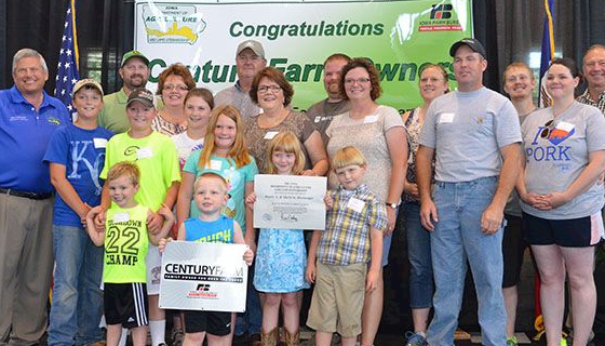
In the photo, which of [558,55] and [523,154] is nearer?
[523,154]

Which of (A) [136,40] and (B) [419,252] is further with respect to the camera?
(A) [136,40]

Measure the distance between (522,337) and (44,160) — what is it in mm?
3178

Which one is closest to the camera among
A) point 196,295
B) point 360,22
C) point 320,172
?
point 196,295

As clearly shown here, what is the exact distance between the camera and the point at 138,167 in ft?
11.6

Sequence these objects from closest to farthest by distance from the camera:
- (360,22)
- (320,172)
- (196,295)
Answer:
(196,295)
(320,172)
(360,22)

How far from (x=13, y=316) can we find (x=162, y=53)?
215cm

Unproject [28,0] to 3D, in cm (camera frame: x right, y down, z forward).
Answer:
(-218, -137, 564)

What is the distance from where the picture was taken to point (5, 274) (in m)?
3.84

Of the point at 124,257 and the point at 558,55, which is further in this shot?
the point at 558,55

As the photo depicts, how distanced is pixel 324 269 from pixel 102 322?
138 cm

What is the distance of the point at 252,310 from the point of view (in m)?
4.12

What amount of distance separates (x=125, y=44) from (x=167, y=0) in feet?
1.50

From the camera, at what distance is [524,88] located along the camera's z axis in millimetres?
4018

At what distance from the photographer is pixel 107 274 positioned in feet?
11.2

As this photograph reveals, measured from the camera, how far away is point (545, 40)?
4790 mm

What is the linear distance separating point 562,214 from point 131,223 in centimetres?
214

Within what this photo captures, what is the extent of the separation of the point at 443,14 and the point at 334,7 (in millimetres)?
783

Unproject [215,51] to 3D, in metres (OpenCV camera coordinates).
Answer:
(-0.64, -0.89, 5.17)

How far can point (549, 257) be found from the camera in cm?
359

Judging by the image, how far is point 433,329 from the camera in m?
3.62

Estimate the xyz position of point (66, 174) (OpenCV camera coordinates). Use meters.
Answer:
(-1.24, 0.01, 3.70)

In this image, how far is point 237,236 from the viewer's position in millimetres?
3257
